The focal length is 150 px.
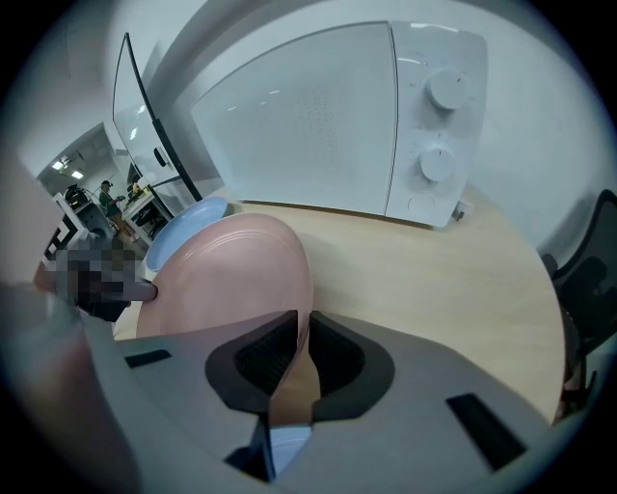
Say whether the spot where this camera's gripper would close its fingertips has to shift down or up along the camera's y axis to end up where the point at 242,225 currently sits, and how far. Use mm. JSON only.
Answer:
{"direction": "up", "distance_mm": 78}

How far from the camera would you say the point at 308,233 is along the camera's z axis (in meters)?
0.24

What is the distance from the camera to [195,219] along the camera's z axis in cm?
33.4

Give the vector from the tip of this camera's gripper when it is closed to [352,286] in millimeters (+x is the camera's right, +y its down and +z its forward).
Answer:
(61, 0, 62)

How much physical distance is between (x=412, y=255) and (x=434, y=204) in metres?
0.07

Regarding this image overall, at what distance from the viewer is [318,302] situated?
164mm

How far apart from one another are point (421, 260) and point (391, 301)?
7.5cm

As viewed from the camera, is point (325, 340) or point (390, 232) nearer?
point (325, 340)

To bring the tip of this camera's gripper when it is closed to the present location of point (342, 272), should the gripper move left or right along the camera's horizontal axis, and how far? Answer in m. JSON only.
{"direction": "right", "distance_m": 0.052}

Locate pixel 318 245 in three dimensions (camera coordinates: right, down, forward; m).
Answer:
(0.016, 0.005, 0.219)

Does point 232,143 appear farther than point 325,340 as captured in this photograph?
Yes

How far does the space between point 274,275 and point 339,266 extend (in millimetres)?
87

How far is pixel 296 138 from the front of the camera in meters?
0.17

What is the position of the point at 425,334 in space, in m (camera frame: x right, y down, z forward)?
(0.124, 0.097, 0.112)

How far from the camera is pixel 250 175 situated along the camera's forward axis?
25.6cm

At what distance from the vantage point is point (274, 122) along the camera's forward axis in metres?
0.16

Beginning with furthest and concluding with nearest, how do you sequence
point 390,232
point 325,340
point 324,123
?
point 390,232, point 324,123, point 325,340

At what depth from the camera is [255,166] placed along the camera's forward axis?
0.771ft

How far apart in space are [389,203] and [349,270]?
111 millimetres

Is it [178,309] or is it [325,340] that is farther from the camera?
[178,309]

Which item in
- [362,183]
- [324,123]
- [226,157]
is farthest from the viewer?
[226,157]

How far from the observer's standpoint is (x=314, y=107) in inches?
5.26

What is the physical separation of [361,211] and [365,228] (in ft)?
0.09

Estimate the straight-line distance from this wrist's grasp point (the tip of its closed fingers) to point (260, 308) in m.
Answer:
0.06

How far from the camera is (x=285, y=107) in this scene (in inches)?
5.66

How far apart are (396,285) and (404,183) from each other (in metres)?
0.13

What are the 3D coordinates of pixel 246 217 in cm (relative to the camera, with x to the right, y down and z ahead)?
(-8.6, -3.5, 19.2)
